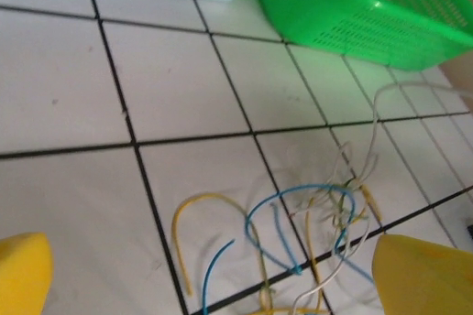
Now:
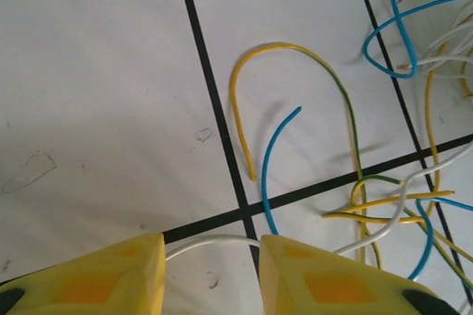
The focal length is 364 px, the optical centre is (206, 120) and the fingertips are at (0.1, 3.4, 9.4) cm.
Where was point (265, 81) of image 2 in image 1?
[197, 223]
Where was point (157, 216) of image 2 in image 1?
out of view
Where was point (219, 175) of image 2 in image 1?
[167, 294]
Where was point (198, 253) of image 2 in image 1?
out of view
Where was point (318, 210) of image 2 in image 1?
[239, 313]
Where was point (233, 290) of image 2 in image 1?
out of view
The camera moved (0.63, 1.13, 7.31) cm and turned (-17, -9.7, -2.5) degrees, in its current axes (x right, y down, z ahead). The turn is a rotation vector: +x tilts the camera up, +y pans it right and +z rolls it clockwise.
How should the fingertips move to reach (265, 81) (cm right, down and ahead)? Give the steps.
Match in image 1: (197, 223)
Lens distortion: small
Corrected for the turn = (197, 223) rotated by (17, 9.7, 2.5) degrees = (257, 113)
Shift in y = 113 − 81 = 32 px
Pixels from centre = 113 − 120 = -7 px
Depth = (focal length × move down − pixels from centre × move ahead) / shift = (364 × 1.13 − (-7) × 7.31) / 32 = (411.32 − (-51.17)) / 32 = 462.49 / 32 = 14.5 cm
Right of the camera = (x − centre x) × depth / focal length = (265 − 206) × 14.5 / 364 = 2.4 cm
Down from the camera = (y − centre y) × depth / focal length = (81 − 120) × 14.5 / 364 = -1.6 cm
Offset = (right, down, depth) − fingertips = (2.4, -1.6, 14.5) − (0.1, 3.4, 9.4) = (2.3, -5.0, 5.1) cm
Between the fingers? no
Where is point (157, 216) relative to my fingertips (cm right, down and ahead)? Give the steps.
Match in image 1: out of view, so can't triangulate
Depth ≈ 11.6 cm
Right of the camera = (x − centre x) × depth / focal length = (157 − 206) × 11.6 / 364 = -1.6 cm
Down from the camera = (y − centre y) × depth / focal length = (216 − 120) × 11.6 / 364 = 3.1 cm
Offset = (right, down, depth) − fingertips = (-1.6, 3.1, 11.6) − (0.1, 3.4, 9.4) = (-1.7, -0.3, 2.2) cm
Between the fingers? no
